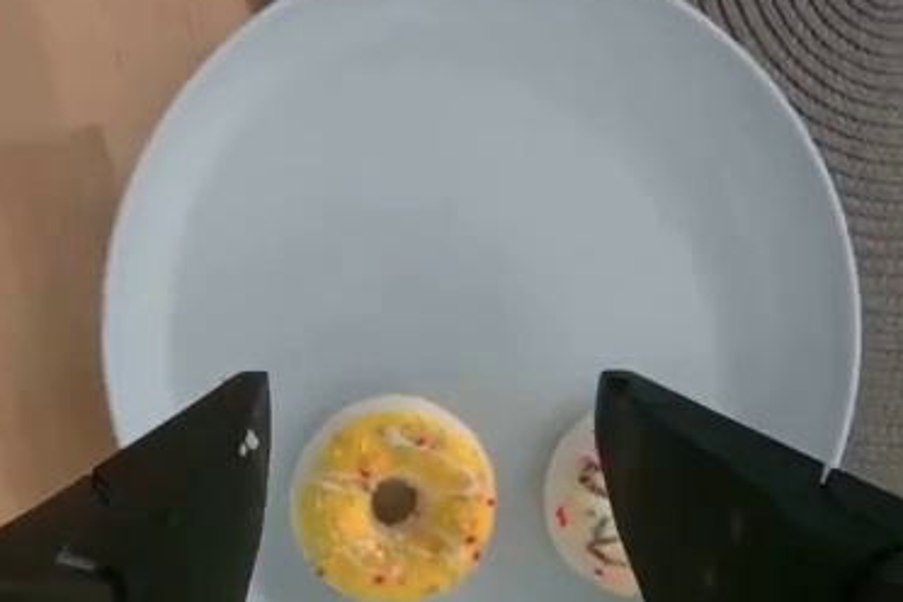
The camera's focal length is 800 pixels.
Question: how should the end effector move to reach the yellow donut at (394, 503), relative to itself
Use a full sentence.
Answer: Getting the fingertips onto the yellow donut at (394, 503) requires moving 0.6 cm left, 6.6 cm down and 7.1 cm forward.

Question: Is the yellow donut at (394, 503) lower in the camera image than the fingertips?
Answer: Yes.

